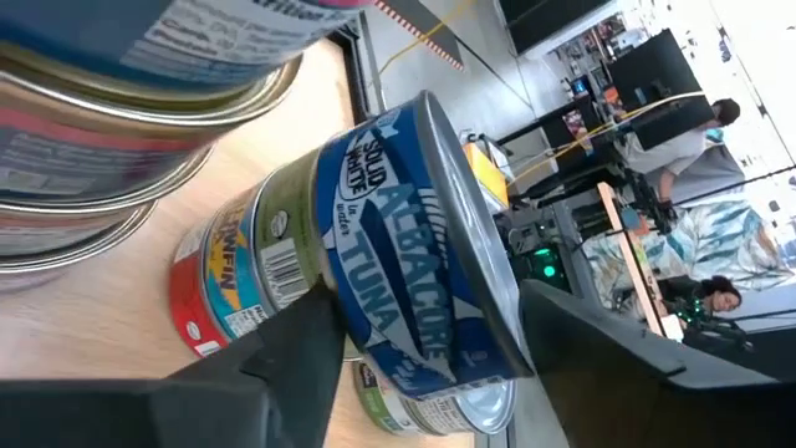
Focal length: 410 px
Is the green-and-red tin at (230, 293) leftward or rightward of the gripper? left
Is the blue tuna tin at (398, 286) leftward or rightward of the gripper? left
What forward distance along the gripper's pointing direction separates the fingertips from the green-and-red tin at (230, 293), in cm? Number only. 2.6
